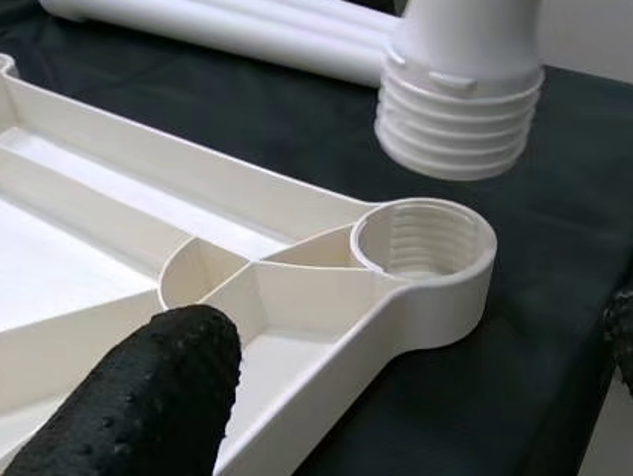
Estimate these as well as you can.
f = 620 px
Tell me how far into the scene point (413, 472) sits, measured from the camera. I need it in meters.
=> 0.175 m
Point (163, 366) and point (384, 136): distance, in meters?
=> 0.160 m
How far back from the lens is point (197, 295), in meters?
=> 0.228 m
How far off is point (531, 299) from whoever took this picture, in meters?
=> 0.229 m
